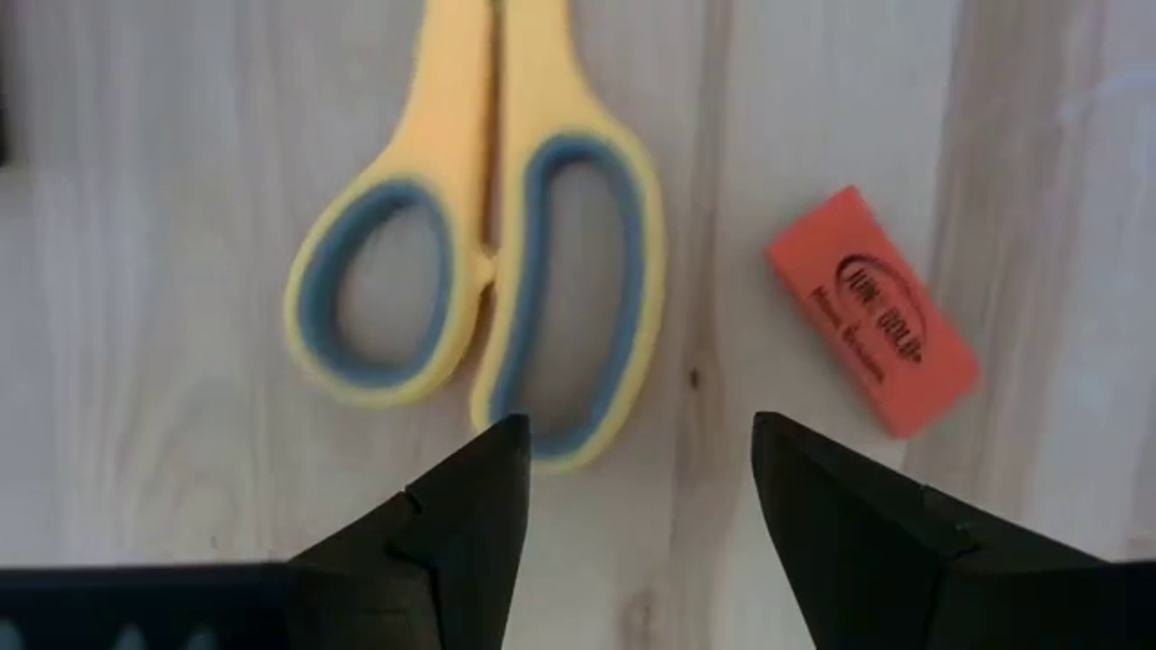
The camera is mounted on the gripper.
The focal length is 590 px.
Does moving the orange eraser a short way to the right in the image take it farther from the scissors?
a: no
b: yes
b
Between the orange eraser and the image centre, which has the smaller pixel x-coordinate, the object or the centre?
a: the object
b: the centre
b
